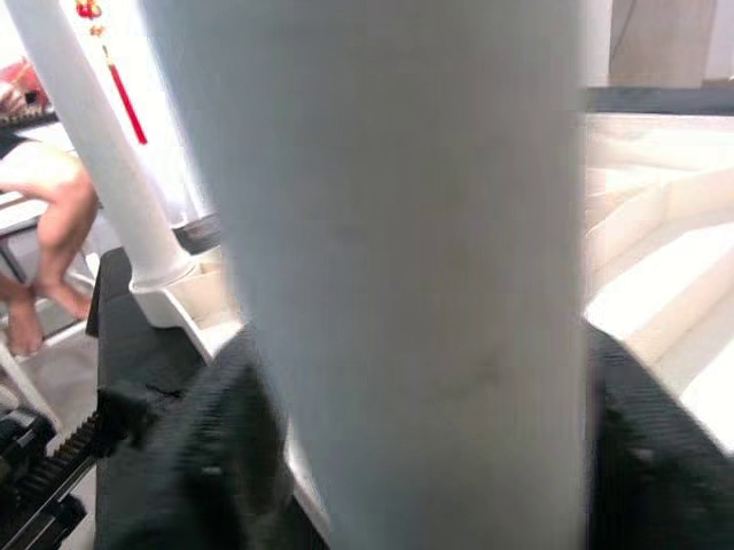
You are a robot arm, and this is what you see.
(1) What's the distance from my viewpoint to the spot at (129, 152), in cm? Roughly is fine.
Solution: Around 34 cm.
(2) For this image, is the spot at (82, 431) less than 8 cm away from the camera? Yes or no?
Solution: No.
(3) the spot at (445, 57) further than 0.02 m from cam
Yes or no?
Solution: Yes.
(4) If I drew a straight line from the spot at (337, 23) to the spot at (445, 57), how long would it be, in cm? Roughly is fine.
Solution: Around 1 cm.
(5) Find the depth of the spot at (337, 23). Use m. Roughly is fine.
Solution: Around 0.04 m.
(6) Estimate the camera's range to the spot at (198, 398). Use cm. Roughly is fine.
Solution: Around 7 cm.
